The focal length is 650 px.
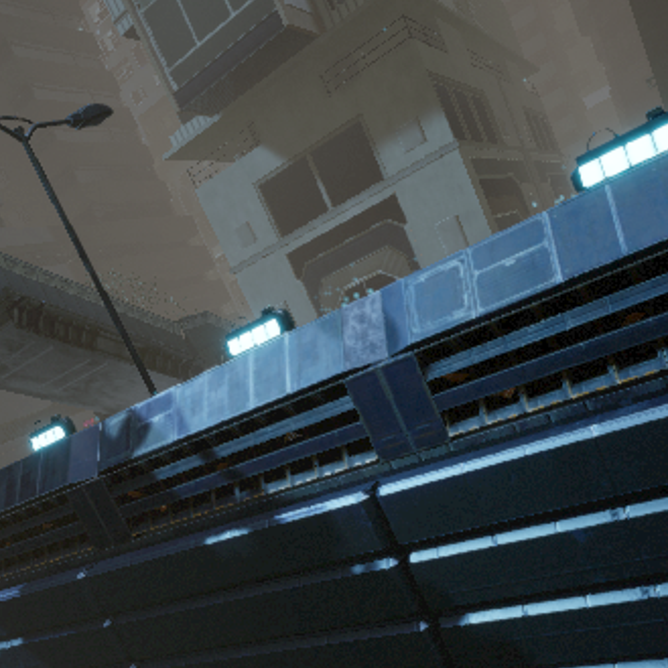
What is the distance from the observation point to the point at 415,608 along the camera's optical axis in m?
7.81

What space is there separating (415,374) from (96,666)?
887 cm

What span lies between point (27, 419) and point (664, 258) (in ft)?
129

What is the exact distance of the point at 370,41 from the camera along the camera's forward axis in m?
29.2

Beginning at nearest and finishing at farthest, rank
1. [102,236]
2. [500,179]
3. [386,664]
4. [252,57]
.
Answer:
[386,664] < [252,57] < [500,179] < [102,236]

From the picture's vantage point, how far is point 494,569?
713cm

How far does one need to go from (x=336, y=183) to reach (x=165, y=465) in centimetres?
2072

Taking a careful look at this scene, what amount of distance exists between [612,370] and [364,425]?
3.00 m

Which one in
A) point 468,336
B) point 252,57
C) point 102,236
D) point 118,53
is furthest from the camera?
point 118,53

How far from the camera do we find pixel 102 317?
1960 centimetres

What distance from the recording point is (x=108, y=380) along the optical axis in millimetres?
21436

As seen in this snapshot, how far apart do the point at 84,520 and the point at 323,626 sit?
16.1 ft

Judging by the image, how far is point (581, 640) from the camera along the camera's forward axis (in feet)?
22.3

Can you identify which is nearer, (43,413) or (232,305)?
(43,413)

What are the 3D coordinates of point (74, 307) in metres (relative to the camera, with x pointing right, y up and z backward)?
(-7.18, 0.55, -19.00)

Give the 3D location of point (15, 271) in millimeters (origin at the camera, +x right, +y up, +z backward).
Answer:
(-8220, 1445, -17982)

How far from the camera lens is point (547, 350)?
7.05 metres

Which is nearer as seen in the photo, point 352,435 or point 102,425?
point 352,435

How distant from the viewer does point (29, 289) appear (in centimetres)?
1808

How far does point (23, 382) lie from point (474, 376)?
17.6 metres

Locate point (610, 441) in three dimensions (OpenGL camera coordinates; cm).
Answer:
(277, -109, -624)

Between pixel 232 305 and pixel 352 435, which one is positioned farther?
pixel 232 305

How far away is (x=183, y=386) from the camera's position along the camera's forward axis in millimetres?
10103
